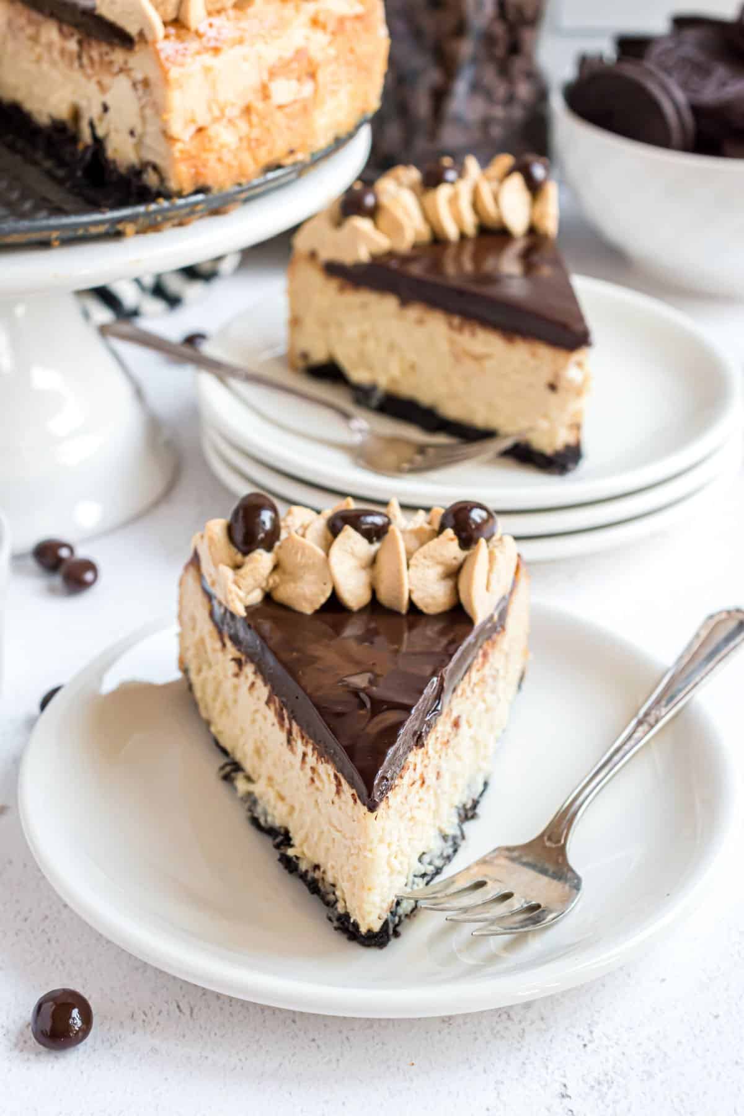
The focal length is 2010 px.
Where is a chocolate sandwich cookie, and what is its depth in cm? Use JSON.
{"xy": [635, 104], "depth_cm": 72.9}
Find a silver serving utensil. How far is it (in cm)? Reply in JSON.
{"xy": [361, 429], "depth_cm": 63.2}
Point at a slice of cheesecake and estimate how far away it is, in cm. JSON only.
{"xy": [357, 686], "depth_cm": 45.4}
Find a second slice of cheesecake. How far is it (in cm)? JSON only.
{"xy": [447, 305], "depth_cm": 63.9}
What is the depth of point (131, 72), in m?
0.540
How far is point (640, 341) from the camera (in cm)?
68.6
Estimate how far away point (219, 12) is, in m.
0.544
